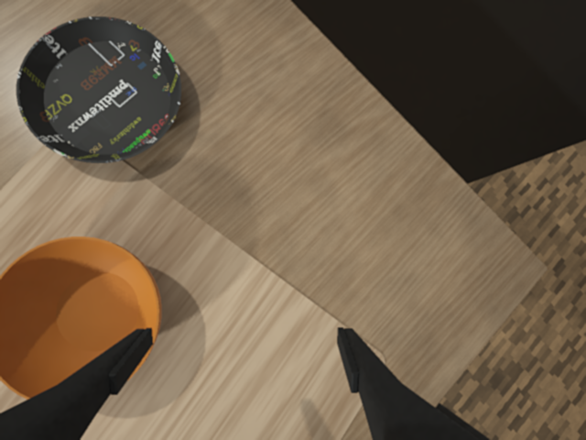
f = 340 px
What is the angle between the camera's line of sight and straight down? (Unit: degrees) 10°
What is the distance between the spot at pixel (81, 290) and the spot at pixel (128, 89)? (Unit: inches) 5.8 inches
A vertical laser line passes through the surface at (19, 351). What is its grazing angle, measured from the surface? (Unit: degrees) 29°
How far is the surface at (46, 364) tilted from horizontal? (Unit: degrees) 50°
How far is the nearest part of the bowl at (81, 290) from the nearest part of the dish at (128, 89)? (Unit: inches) 2.1 inches
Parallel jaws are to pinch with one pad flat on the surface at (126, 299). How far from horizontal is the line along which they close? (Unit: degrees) 90°
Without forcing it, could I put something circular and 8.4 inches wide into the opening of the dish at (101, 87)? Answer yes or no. No
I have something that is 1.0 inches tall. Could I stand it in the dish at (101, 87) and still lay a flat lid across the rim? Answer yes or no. No
